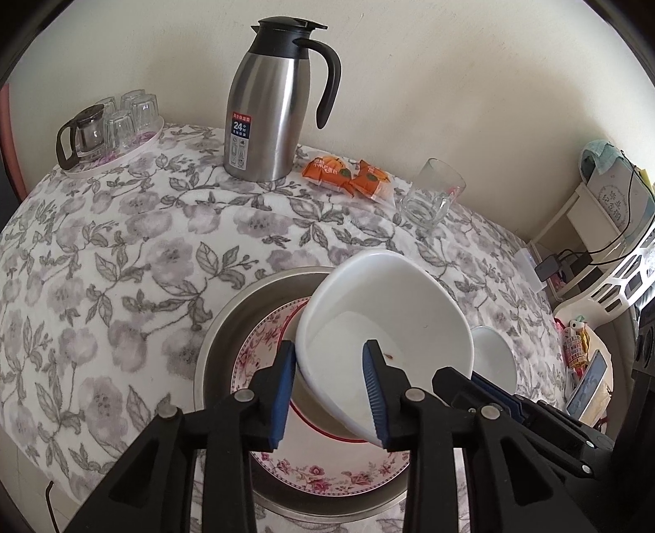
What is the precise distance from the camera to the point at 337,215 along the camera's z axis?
0.39m

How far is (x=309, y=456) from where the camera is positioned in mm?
167

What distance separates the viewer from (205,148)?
0.43 metres

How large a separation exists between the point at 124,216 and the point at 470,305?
0.56 metres

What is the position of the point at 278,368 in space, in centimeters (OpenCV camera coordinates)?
(-2.0, 4.0, 9.4)

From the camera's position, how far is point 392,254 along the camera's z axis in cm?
16.0

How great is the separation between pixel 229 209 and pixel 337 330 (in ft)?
0.81

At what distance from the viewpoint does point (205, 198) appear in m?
0.34

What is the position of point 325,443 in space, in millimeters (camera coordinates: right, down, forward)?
(-1, 149, 178)

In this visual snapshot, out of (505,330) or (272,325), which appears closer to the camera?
(272,325)

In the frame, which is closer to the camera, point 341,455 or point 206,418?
point 206,418

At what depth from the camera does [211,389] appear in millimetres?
161

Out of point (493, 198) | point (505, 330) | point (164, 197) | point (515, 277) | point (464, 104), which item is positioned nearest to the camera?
point (164, 197)

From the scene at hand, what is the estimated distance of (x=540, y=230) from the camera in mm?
593

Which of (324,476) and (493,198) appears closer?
(324,476)

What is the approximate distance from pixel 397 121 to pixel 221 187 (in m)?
0.39

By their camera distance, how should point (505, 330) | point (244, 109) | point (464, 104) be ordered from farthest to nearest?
point (464, 104) → point (505, 330) → point (244, 109)

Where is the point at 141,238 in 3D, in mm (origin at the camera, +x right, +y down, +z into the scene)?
(-243, -41, 268)

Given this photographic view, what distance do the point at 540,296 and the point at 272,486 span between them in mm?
674

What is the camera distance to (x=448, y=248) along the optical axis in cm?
43.1

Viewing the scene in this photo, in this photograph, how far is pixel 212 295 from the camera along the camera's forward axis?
265 mm

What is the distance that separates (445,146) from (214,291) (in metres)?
0.55

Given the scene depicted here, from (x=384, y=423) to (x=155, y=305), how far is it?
26.9 cm
